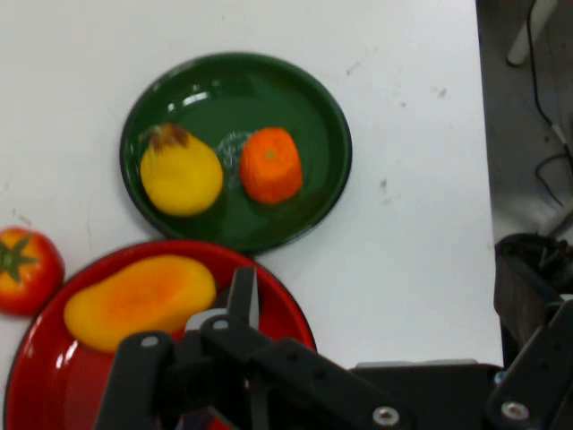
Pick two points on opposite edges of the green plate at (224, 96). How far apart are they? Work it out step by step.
Actual size ≈ 22.1 cm
Edge pixels: (124, 126), (348, 174)
Size in the image = √((348 - 124)² + (174 - 126)²) = 229 px
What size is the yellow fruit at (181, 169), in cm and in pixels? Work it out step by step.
Actual size ≈ 7.9 cm
Edge pixels: (181, 128), (181, 215)
Size in the image = 215 - 128 = 87 px
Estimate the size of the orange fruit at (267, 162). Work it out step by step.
Actual size ≈ 6.9 cm
Edge pixels: (257, 132), (281, 200)
Size in the image = √((281 - 257)² + (200 - 132)²) = 72 px
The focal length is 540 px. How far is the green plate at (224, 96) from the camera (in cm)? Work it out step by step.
Depth = focal length · actual size / size in the image = 540 · 22.1 / 229 = 52.1 cm
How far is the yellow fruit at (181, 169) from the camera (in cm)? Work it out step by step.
Depth = focal length · actual size / size in the image = 540 · 7.9 / 87 = 49.0 cm
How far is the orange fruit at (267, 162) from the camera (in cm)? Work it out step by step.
Depth = focal length · actual size / size in the image = 540 · 6.9 / 72 = 51.8 cm
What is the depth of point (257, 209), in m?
0.529
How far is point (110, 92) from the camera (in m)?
0.580
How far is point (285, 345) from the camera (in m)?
0.117
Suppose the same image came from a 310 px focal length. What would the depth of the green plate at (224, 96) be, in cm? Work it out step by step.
Depth = focal length · actual size / size in the image = 310 · 22.1 / 229 = 29.9 cm
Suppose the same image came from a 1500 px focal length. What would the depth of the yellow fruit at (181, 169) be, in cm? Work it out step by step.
Depth = focal length · actual size / size in the image = 1500 · 7.9 / 87 = 136.2 cm
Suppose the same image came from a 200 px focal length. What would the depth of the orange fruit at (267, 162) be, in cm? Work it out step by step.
Depth = focal length · actual size / size in the image = 200 · 6.9 / 72 = 19.2 cm
